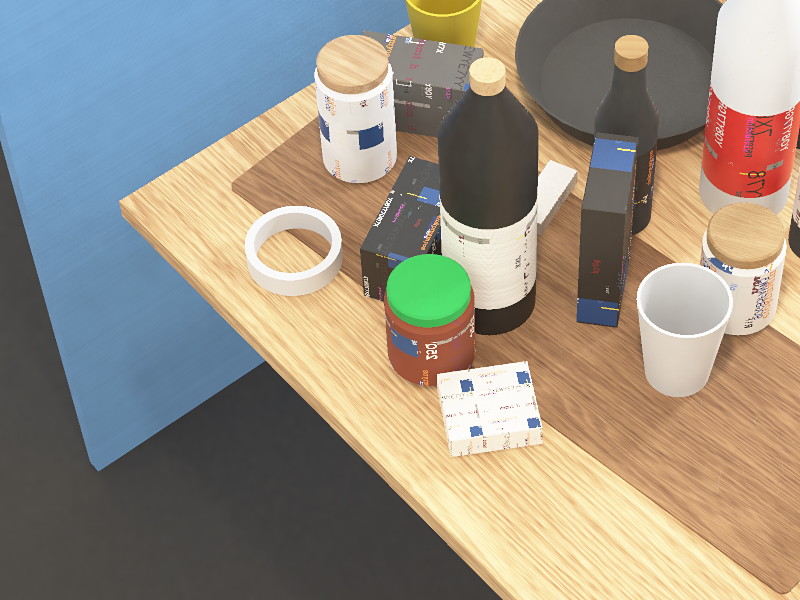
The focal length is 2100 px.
In this picture, how far from the camera is the box located at x=606, y=229?
Options: 3.3 ft | 6.1 ft

6.1 ft

Checking: how far is the block located at x=553, y=191 from my camera right now?
Options: 4.4 ft | 2.8 ft | 1.8 ft | 6.8 ft

6.8 ft

In this picture, how far from the camera is the jar located at x=356, y=108?
Options: 3.3 ft | 6.6 ft | 1.6 ft | 13.2 ft

6.6 ft

Can you tell if the point at x=458, y=125 is closer to the camera than the point at x=146, y=187?
Options: Yes | No

Yes

What distance is the point at x=724, y=306 from the camera at?
Options: 1.8 ft | 3.4 ft | 6.2 ft

6.2 ft

